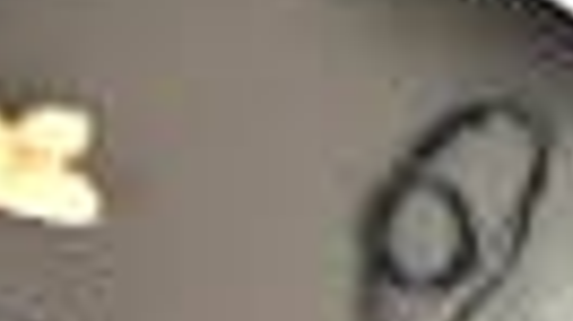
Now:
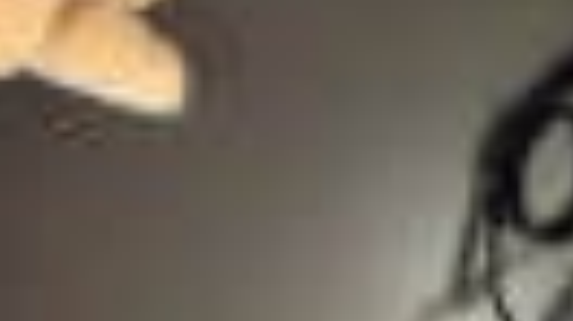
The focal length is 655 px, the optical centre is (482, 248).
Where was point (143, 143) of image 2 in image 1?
[80, 252]
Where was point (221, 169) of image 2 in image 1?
[139, 271]
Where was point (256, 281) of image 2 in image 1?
out of view
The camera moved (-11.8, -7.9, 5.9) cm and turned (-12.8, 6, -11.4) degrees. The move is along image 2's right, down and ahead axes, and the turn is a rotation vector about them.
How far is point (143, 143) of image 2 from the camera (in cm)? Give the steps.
In image 1: (80, 252)
Lens distortion: too large to triangulate
Estimated depth ≈ 25.1 cm
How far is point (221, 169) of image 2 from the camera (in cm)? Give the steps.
In image 1: (139, 271)
Lens distortion: too large to triangulate
Estimated depth ≈ 27.4 cm
